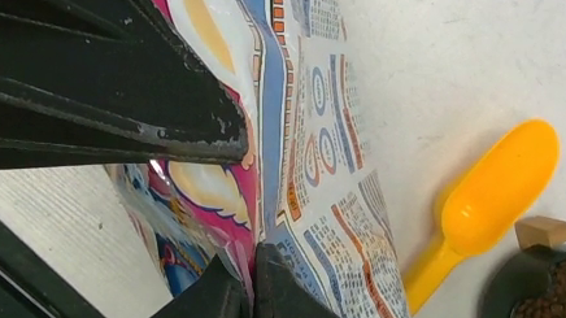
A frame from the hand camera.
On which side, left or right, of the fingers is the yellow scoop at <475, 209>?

right

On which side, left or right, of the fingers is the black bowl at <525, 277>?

right

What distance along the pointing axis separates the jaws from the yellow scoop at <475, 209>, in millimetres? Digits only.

169

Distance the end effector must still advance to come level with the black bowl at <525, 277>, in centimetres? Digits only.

12.7

